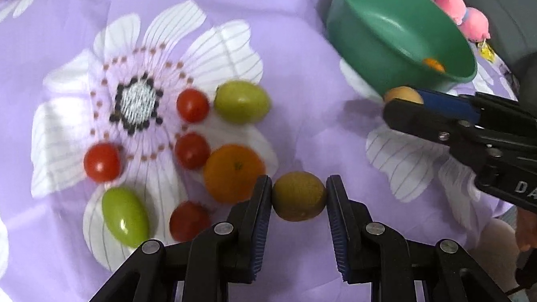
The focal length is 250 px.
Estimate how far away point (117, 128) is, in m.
0.16
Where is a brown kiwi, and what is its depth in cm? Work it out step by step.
Pixel: (299, 195)
Edge pixels: (299, 171), (299, 221)
Apparent span = 221 - 171 = 50 px
Physical span: about 2.4 cm
Distance from the camera = focal length * physical span / apparent span = 250 * 2.4 / 50 = 12.0 cm
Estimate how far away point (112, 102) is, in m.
0.16
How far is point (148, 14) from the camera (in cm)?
22.0
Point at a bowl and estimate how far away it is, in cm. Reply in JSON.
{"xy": [382, 19], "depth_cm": 34.7}
